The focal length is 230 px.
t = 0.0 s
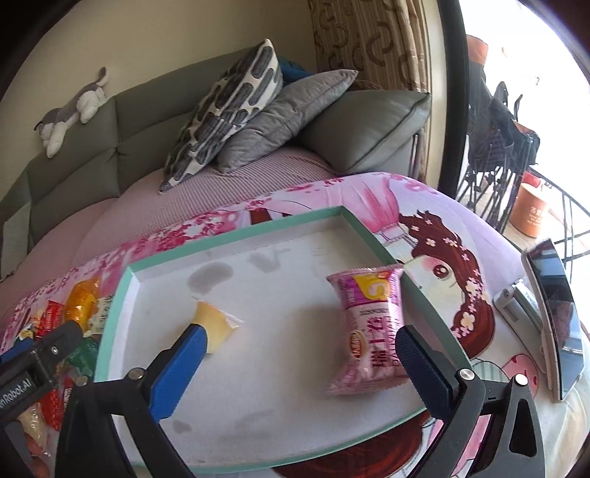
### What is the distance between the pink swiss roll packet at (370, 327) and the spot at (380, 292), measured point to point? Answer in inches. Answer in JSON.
{"value_in": 1.2}

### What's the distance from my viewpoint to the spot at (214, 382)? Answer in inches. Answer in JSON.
{"value_in": 6.0}

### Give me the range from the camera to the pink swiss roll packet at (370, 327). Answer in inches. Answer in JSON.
{"value_in": 5.4}

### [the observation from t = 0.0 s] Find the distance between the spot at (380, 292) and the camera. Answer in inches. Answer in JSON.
{"value_in": 6.1}

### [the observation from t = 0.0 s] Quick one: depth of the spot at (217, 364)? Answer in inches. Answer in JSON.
{"value_in": 6.5}

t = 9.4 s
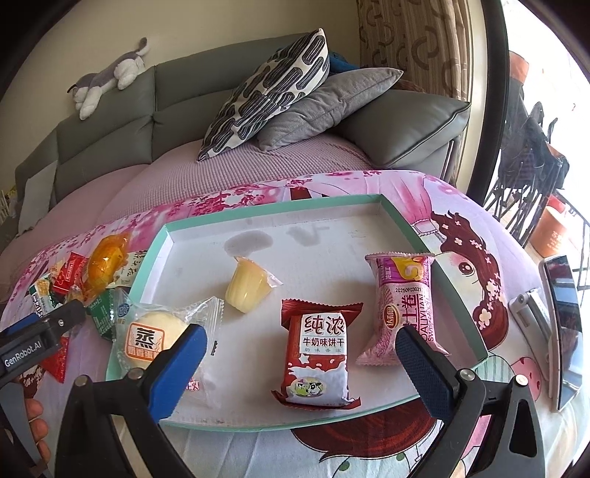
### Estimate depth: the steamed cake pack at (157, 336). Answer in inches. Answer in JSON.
{"value_in": 4.9}

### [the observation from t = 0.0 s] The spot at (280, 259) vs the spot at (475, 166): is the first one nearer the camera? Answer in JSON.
{"value": true}

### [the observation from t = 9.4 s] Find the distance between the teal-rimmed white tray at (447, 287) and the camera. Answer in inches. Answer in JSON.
{"value_in": 6.6}

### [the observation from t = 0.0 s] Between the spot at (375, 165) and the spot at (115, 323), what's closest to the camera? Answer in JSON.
{"value": "spot at (115, 323)"}

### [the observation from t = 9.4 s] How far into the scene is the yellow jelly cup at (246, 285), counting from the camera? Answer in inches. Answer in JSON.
{"value_in": 6.9}

